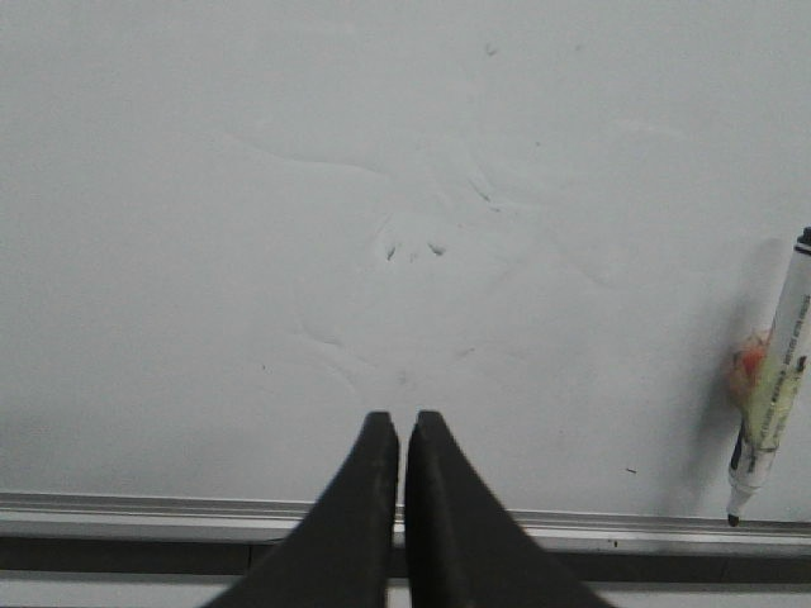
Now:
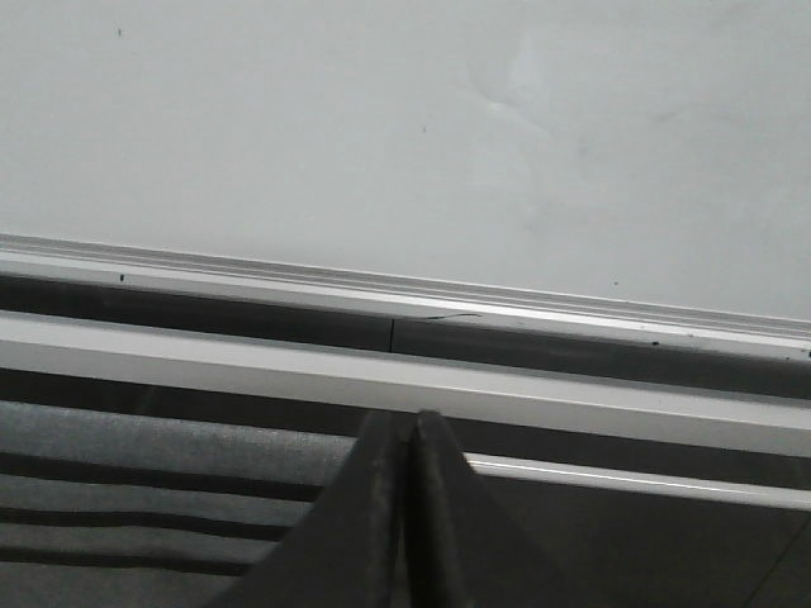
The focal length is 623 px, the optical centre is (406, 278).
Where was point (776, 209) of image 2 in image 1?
[564, 418]
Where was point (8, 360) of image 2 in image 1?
out of view
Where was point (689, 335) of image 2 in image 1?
hidden
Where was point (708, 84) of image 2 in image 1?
[492, 325]
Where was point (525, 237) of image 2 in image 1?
hidden
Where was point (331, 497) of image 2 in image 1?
on the gripper
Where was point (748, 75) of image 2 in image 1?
[520, 318]
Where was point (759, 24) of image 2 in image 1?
[522, 283]
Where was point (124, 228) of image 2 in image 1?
out of view
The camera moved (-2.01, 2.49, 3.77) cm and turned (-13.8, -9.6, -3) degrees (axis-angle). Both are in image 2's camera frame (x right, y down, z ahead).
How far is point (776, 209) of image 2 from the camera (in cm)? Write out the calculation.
Same point in image 1: (564, 418)
Lens distortion: small
Corrected for the turn = (564, 418) rotated by (13.8, 9.6, 3) degrees = (672, 280)
Parallax in x = 672 - 776 = -104 px
Pixels from centre = 672 - 406 = 266 px
Depth = (focal length * move right - pixels from centre * move ahead) / parallax = (623 * (-2.01) - 266 * 3.77) / (-104) = (-1252.23 - 1002.82) / (-104) = -2255.05 / (-104) = 21.7 cm
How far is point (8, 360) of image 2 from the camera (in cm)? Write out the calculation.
Same point in image 1: out of view, so can't triangulate
Depth by eye: about 26.4 cm
